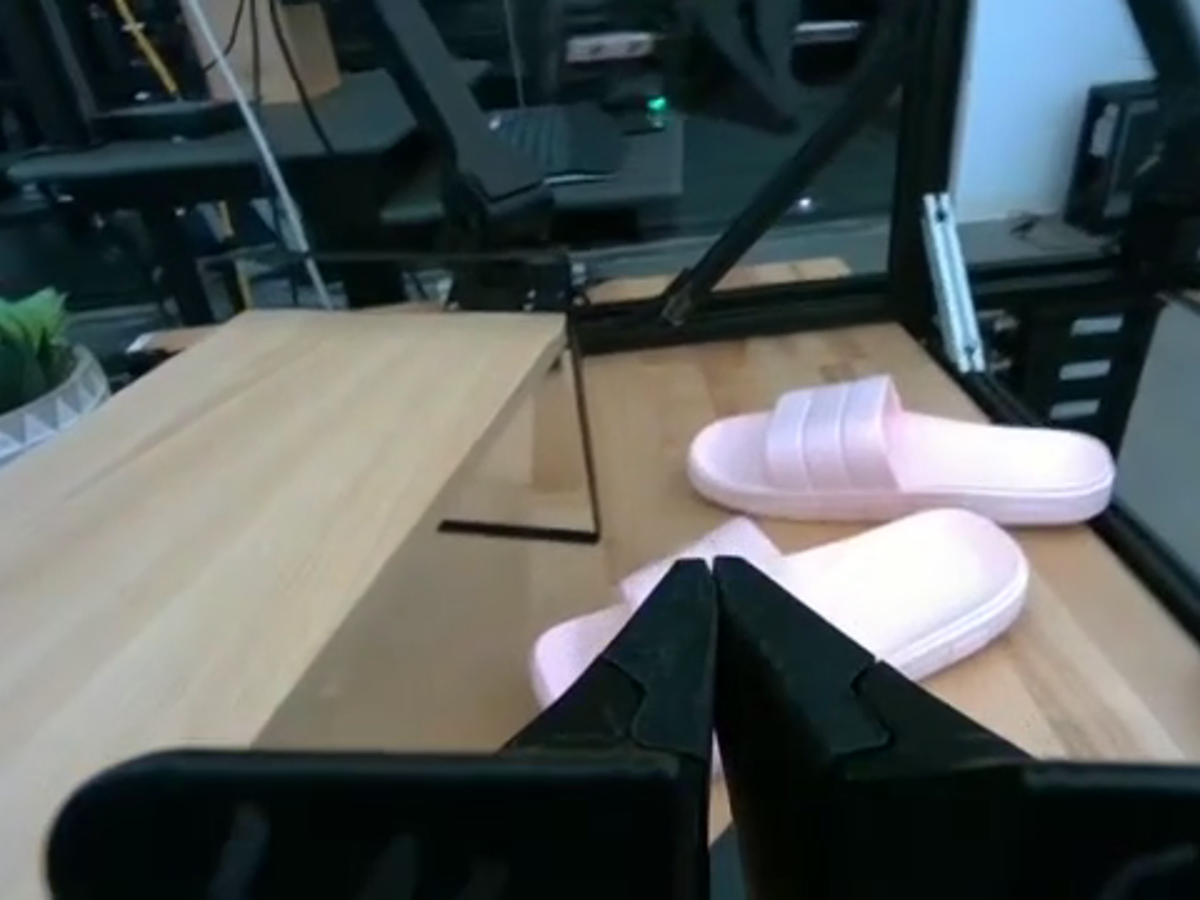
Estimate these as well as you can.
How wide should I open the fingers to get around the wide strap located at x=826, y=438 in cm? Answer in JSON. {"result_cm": 7.3}
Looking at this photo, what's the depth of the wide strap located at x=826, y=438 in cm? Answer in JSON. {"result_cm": 48.2}
